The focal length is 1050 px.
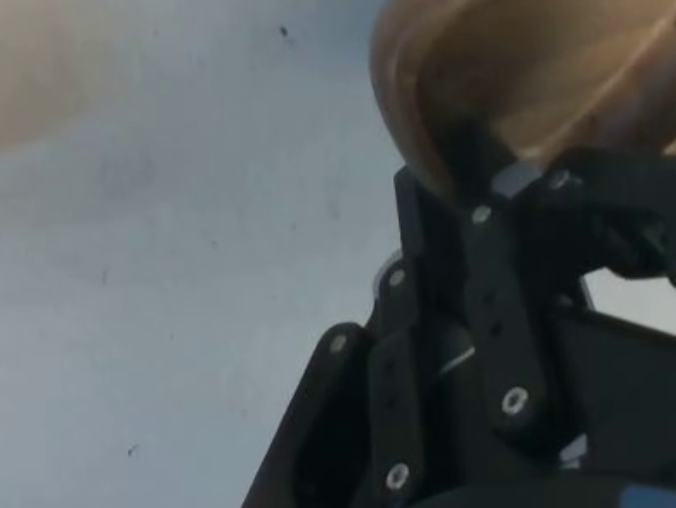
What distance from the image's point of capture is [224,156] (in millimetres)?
361

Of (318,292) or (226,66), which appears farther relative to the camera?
(318,292)

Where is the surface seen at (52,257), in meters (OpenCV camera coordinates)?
(-0.111, 0.001, 0.411)

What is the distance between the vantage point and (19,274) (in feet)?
1.383

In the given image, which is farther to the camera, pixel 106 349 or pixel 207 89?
pixel 106 349

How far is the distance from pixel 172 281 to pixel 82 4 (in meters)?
0.145

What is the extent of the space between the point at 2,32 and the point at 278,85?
0.270ft

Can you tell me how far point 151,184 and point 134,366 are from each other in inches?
5.45

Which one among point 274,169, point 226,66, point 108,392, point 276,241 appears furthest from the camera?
point 108,392

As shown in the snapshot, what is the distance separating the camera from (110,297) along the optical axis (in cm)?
43.5

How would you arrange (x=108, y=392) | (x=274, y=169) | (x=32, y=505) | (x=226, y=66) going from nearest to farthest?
(x=226, y=66)
(x=274, y=169)
(x=108, y=392)
(x=32, y=505)

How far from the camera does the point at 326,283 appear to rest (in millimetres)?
427

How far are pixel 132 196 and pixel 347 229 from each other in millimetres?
80

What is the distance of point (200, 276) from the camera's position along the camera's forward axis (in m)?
0.423

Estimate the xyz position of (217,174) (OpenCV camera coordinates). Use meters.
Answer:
(-0.042, -0.028, 0.369)

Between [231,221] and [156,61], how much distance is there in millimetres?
82

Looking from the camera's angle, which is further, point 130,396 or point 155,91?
point 130,396

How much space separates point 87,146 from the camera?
14.05 inches

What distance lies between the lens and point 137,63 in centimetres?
32.5

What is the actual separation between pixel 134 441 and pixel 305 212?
0.225 meters

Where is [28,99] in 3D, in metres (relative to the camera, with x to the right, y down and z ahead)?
(-0.098, -0.048, 0.339)

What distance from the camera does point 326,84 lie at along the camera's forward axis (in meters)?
0.332

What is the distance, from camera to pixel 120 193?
0.377 meters
